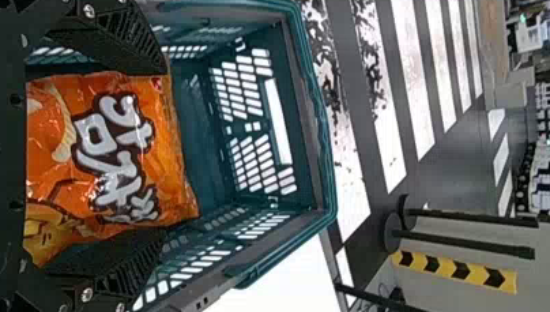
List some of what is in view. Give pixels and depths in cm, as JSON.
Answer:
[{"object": "orange snack bag", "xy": [113, 150], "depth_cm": 22.1}]

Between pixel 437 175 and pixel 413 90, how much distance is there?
107.3 centimetres

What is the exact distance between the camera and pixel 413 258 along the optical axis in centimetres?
230.3

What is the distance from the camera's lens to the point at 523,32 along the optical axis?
6510mm

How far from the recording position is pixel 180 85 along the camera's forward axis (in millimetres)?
344

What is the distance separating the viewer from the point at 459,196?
391.9 centimetres

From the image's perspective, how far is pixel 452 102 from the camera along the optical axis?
3.78m

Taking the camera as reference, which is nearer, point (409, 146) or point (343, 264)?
point (343, 264)

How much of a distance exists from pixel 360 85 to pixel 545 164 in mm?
9147

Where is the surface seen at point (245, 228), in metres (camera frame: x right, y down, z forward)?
(-0.029, 0.070, 0.289)

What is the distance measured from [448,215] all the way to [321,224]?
256.1cm

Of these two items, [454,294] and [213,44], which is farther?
[454,294]

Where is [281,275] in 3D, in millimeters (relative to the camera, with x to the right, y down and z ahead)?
(9, 183, 452)

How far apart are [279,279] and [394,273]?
2354 mm

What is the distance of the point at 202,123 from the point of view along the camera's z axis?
0.36 metres

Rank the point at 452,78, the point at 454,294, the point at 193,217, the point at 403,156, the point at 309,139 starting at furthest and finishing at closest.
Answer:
the point at 452,78
the point at 403,156
the point at 454,294
the point at 193,217
the point at 309,139

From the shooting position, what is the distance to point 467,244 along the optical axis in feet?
6.46

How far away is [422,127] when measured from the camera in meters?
3.00
